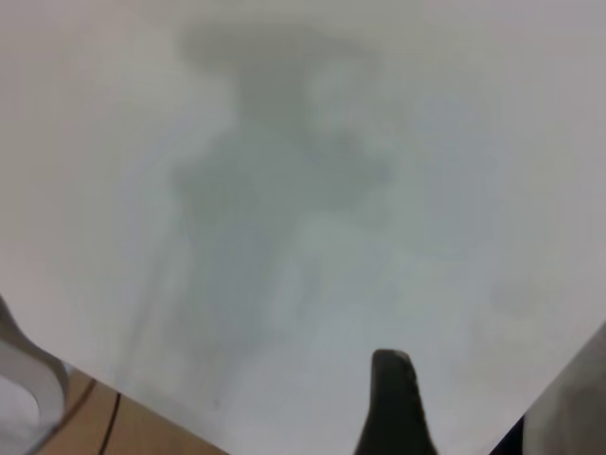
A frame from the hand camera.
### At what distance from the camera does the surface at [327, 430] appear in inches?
Roughly 20.0 inches

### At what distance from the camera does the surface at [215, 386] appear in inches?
Roughly 18.7 inches

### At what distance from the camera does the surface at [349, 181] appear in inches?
Roughly 17.7 inches

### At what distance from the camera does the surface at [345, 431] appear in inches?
Roughly 20.1 inches

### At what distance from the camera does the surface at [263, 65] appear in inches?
Roughly 16.2 inches

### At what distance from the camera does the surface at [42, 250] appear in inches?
Roughly 16.4 inches

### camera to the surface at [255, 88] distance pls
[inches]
Roughly 16.3 inches

